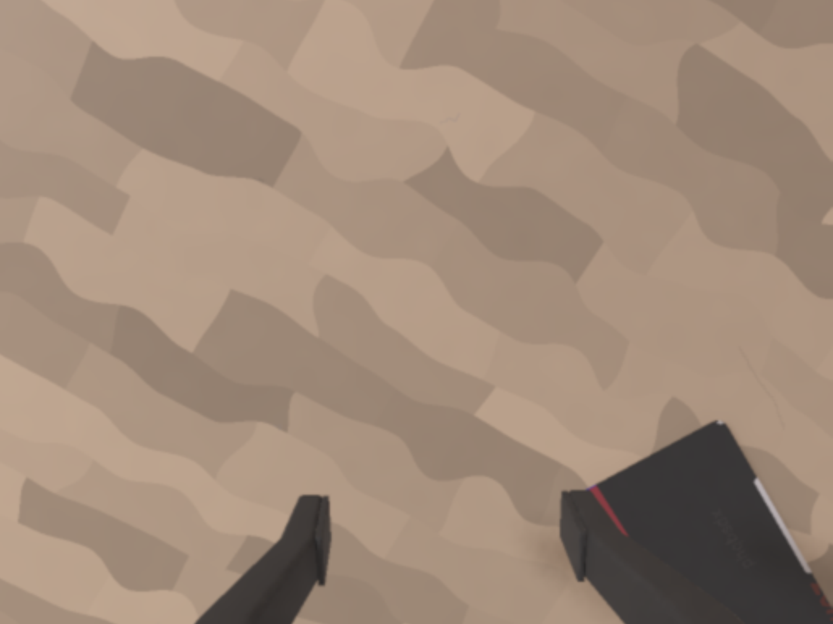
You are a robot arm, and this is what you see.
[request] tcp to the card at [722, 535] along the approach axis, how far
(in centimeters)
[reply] 4.7 centimeters
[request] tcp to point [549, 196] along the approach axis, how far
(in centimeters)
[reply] 4.9 centimeters
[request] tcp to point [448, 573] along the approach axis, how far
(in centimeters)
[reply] 4.9 centimeters
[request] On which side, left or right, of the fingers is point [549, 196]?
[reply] Right
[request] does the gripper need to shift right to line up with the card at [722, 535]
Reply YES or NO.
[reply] YES
